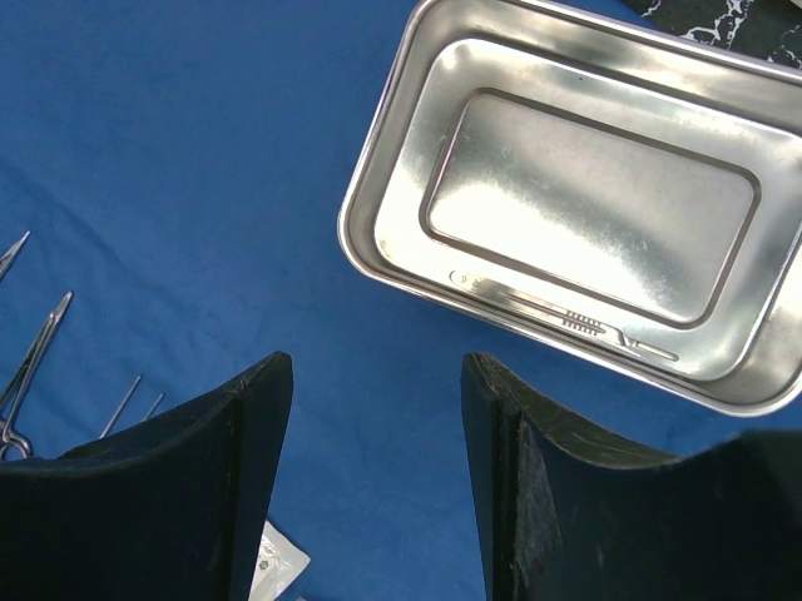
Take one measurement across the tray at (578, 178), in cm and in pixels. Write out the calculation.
Actual size ≈ 15.7 cm
Opposite edges: (554, 346), (666, 35)
Size in the image = √((666 - 554)² + (346 - 35)²) = 331 px
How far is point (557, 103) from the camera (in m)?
0.281
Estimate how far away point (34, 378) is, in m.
0.344
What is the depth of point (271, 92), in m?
0.309
